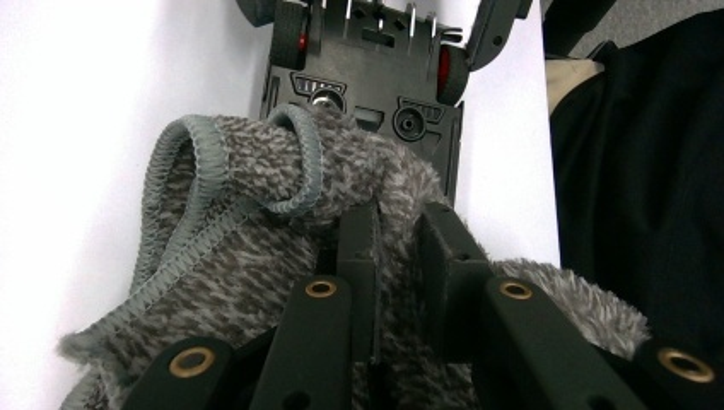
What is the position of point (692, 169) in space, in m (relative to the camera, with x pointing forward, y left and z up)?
(0.221, -0.201, 0.021)

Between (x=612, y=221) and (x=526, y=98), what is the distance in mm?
113

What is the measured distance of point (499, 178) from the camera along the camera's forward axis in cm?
16.0

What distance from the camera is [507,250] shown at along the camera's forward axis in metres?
0.154

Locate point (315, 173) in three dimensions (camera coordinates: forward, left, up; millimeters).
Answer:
(82, 10, 7)

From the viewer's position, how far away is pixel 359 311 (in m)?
0.072

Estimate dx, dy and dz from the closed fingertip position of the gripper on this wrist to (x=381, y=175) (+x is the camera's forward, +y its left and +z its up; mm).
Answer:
(-24, 6, 14)

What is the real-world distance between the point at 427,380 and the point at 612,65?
34.1 cm

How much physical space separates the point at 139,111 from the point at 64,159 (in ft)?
0.102

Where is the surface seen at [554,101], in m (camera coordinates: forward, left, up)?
(0.297, -0.156, 0.083)

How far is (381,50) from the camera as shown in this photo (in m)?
0.127

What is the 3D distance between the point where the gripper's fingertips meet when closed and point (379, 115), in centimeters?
3.5

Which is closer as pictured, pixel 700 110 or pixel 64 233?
pixel 64 233

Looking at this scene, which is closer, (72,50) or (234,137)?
(234,137)

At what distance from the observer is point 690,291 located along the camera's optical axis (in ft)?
0.669

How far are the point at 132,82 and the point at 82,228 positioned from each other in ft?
0.190

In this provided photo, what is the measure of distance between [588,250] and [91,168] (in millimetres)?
264

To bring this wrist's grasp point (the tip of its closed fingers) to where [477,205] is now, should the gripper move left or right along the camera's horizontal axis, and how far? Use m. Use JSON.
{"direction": "right", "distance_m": 0.039}

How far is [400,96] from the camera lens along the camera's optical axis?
0.373ft

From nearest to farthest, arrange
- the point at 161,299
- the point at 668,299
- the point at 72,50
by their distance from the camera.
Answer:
the point at 161,299 < the point at 72,50 < the point at 668,299

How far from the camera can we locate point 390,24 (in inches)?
5.00

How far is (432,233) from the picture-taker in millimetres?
80

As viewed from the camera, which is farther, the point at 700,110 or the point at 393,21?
the point at 700,110

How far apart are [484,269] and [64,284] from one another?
0.138 m

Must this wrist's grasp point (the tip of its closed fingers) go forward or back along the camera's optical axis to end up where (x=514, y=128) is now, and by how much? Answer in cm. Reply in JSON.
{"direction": "forward", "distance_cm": 5.3}

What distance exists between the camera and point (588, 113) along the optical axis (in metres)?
0.277

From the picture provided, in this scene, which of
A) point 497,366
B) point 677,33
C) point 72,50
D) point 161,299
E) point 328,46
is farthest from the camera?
point 677,33
